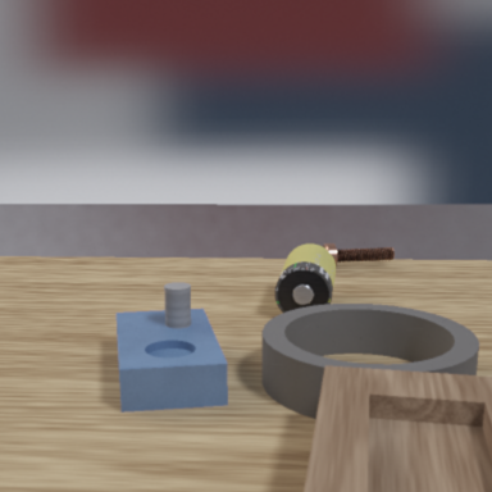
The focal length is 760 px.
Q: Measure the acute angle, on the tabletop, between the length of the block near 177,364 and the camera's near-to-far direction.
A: 10°
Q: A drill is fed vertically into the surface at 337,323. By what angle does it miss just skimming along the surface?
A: 0°
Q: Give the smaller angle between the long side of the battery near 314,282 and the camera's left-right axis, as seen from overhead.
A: 82°
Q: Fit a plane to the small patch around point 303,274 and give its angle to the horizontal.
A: 88°
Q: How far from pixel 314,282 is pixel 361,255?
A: 13.5 cm
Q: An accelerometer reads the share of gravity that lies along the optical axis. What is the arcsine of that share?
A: 13°
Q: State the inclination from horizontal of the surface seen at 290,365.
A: 89°
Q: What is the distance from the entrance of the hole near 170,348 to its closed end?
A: 0.4 cm
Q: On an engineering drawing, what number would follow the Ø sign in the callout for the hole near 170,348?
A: 2.3 cm
